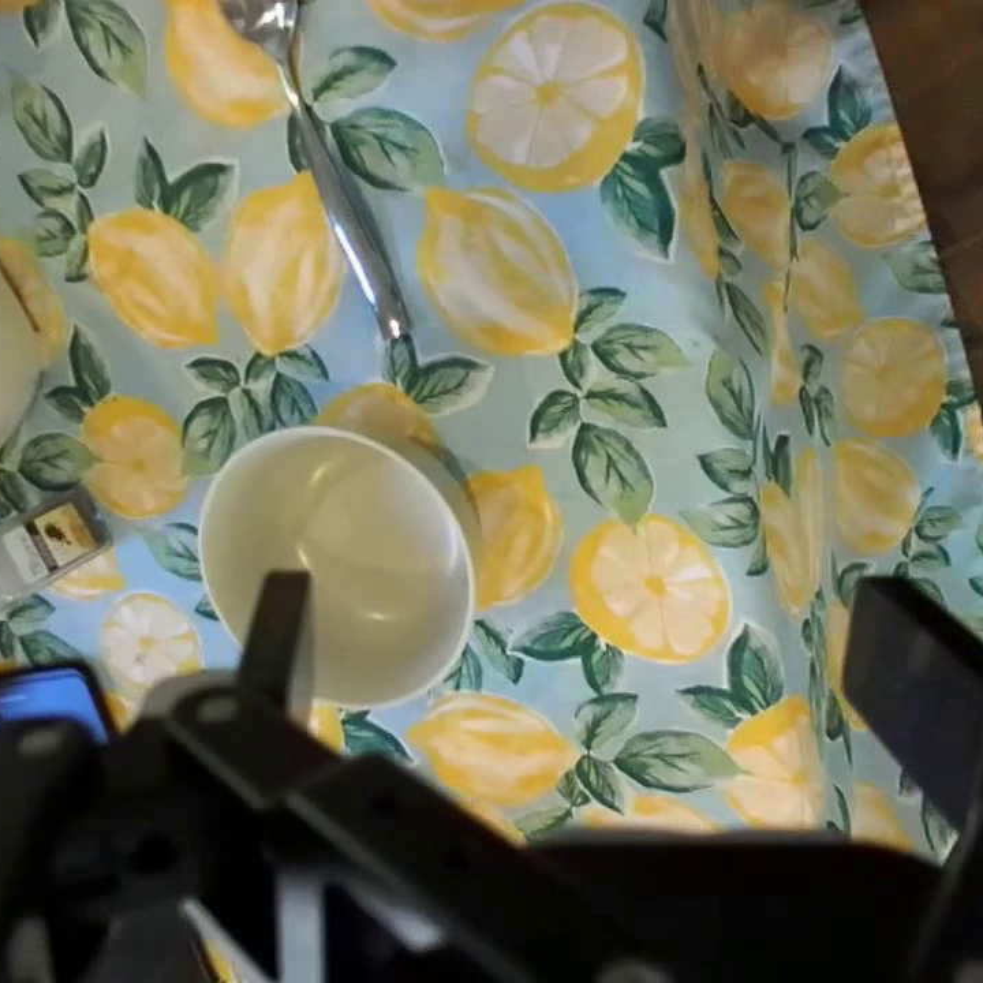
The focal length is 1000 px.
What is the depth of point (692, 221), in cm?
43.4
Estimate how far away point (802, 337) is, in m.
0.611
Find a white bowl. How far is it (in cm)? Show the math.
Pixel: (354, 559)
Opposite edges: (221, 472), (460, 649)
Apparent span = √((460 - 221)² + (649 - 472)²) = 297 px
Real span ≈ 14.2 cm
Distance = focal length × real span / apparent span = 1000 × 14.2 / 297 = 47.8 cm
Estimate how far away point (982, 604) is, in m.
0.704
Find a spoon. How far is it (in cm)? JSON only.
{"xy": [340, 205], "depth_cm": 47.7}
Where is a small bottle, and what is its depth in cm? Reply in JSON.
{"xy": [27, 552], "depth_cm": 55.0}
